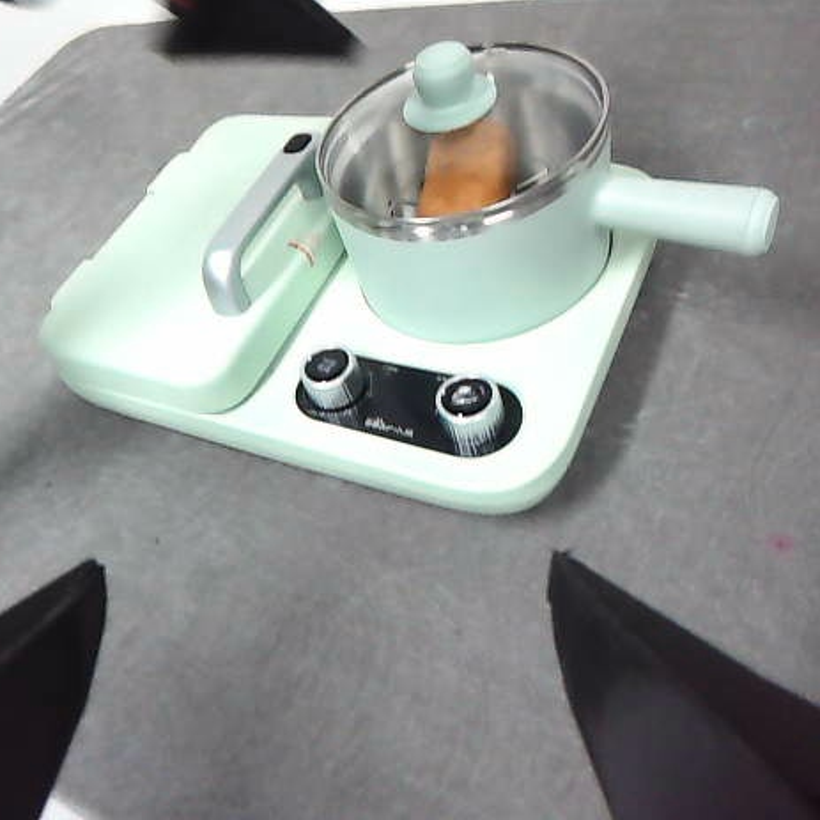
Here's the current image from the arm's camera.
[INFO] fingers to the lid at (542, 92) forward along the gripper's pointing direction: 0.366 meters
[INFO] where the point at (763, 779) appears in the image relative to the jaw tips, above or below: below
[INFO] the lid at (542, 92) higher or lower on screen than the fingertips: higher
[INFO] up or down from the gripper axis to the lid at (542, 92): up
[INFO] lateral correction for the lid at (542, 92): right
